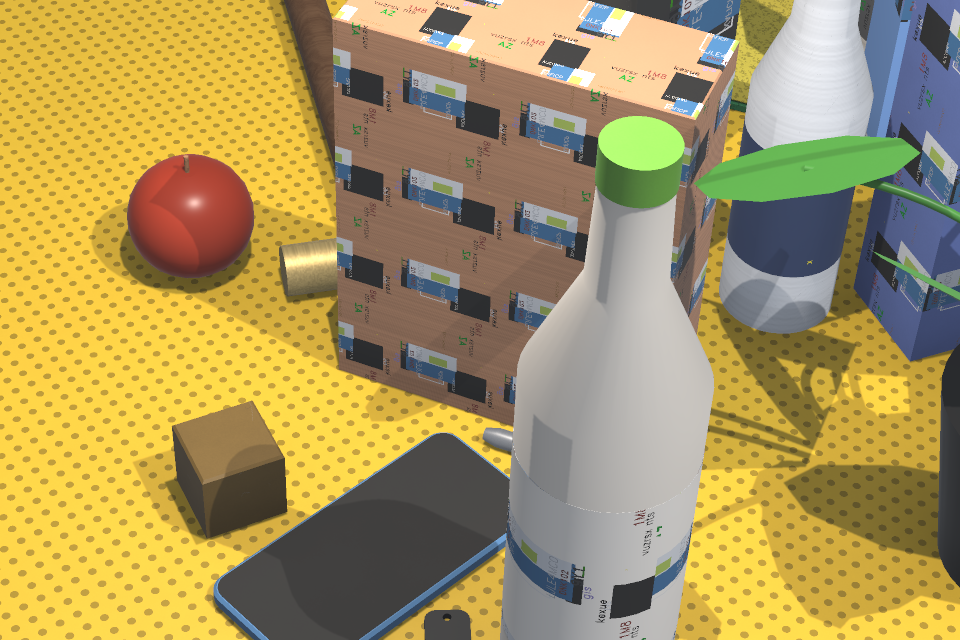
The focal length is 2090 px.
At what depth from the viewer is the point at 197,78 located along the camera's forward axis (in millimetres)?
1234

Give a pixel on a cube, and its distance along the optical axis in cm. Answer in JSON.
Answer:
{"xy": [230, 469], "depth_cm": 95.7}

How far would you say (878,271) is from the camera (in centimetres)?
108.8

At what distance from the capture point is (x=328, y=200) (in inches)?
45.59

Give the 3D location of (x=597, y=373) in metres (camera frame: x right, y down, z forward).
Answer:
(0.043, 0.020, 0.767)

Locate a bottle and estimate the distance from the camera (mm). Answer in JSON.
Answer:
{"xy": [610, 419], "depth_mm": 772}

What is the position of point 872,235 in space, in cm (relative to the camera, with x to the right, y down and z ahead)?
(20.4, -4.4, 108.5)

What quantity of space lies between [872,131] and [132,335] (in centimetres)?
43.4

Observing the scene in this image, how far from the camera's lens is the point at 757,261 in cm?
106.5

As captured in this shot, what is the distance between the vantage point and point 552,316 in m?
0.79

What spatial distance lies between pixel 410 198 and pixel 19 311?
24.6cm

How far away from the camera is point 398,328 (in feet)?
3.36

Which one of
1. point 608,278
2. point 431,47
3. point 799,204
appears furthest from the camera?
point 799,204

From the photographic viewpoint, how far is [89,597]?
3.124 ft

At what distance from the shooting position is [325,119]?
1179mm

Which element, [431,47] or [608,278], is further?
[431,47]

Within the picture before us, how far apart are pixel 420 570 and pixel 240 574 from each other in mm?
82

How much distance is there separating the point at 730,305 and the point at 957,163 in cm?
15.9
